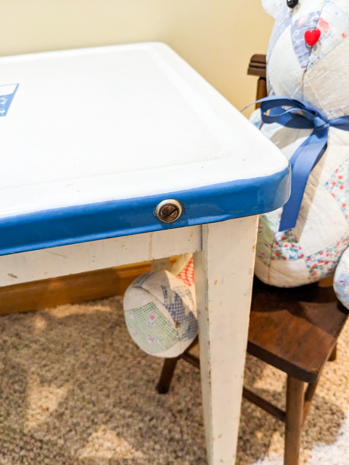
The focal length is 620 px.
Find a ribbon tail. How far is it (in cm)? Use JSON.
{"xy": [301, 176], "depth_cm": 57.5}
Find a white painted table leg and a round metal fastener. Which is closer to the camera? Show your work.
White painted table leg: pixel (224, 328), depth: about 56.2 cm
Round metal fastener: pixel (168, 210), depth: about 45.4 cm
Comparison: 45.4 < 56.2
Closer to the camera: round metal fastener
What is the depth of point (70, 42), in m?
0.76
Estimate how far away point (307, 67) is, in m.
0.56
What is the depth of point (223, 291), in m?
0.53
